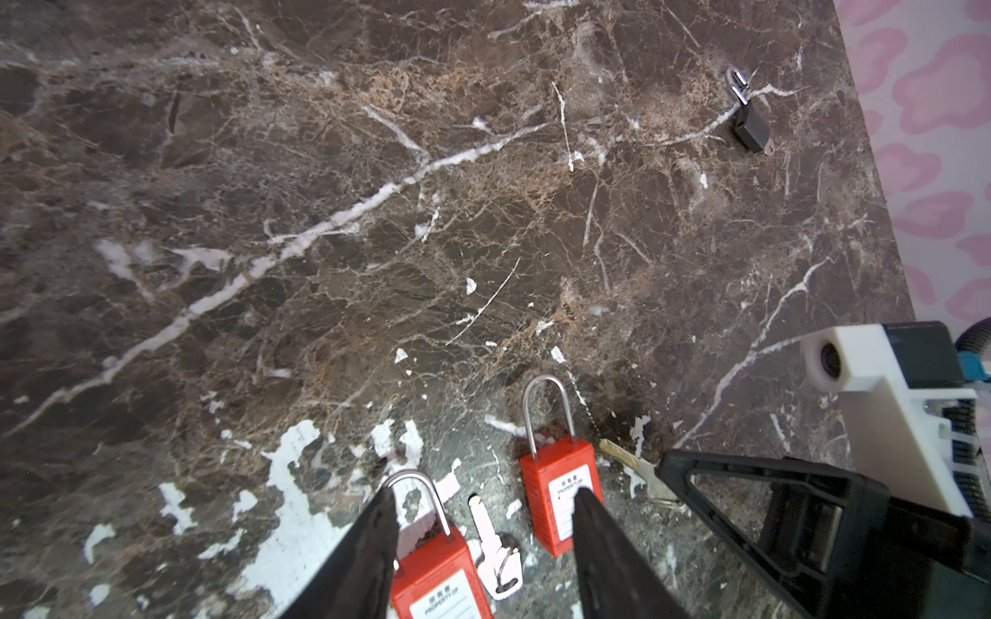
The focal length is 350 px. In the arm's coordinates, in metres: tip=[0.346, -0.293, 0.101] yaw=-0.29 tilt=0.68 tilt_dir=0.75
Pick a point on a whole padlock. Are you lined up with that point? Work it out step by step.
Whole padlock: at (559, 469)
Going straight down, the gripper lands at: (410, 434)
Gap right in the picture ≈ 0.076 m
Gap up in the picture ≈ -0.020 m
Picture right, in the arm's axes = (cos(yaw), sin(yaw)) = (cos(-0.29), sin(-0.29)) = (0.958, -0.286)
Picture up, in the arm's axes = (-sin(yaw), cos(yaw)) = (0.286, 0.958)
Move = gap right · picture right + gap up · picture up = 0.076 · (0.958, -0.286) + (-0.020) · (0.286, 0.958) = (0.067, -0.041) m
Target = tip + move = (0.346, -0.293) + (0.067, -0.041) = (0.413, -0.334) m
Distance to move = √(0.067² + (-0.041)²) = 0.079 m
Lined up (within 0.02 m)? 0.079 ≥ 0.02, so no
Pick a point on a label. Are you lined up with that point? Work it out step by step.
Label: at (452, 598)
Going straight down, the gripper lands at: (410, 434)
Gap right in the picture ≈ 0.017 m
Gap up in the picture ≈ -0.067 m
Picture right, in the arm's axes = (cos(yaw), sin(yaw)) = (cos(-0.29), sin(-0.29)) = (0.958, -0.286)
Picture up, in the arm's axes = (-sin(yaw), cos(yaw)) = (0.286, 0.958)
Move = gap right · picture right + gap up · picture up = 0.017 · (0.958, -0.286) + (-0.067) · (0.286, 0.958) = (-0.003, -0.069) m
Target = tip + move = (0.346, -0.293) + (-0.003, -0.069) = (0.343, -0.362) m
Distance to move = √((-0.003)² + (-0.069)²) = 0.069 m
Lined up (within 0.02 m)? 0.069 ≥ 0.02, so no
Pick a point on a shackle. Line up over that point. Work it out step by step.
Shackle: at (545, 377)
Going straight down, the gripper lands at: (410, 434)
Gap right in the picture ≈ 0.079 m
Gap up in the picture ≈ 0.025 m
Picture right, in the arm's axes = (cos(yaw), sin(yaw)) = (cos(-0.29), sin(-0.29)) = (0.958, -0.286)
Picture up, in the arm's axes = (-sin(yaw), cos(yaw)) = (0.286, 0.958)
Move = gap right · picture right + gap up · picture up = 0.079 · (0.958, -0.286) + 0.025 · (0.286, 0.958) = (0.083, 0.001) m
Target = tip + move = (0.346, -0.293) + (0.083, 0.001) = (0.429, -0.292) m
Distance to move = √(0.083² + 0.001²) = 0.083 m
Lined up before the move (within 0.02 m)? 0.083 ≥ 0.02, so no
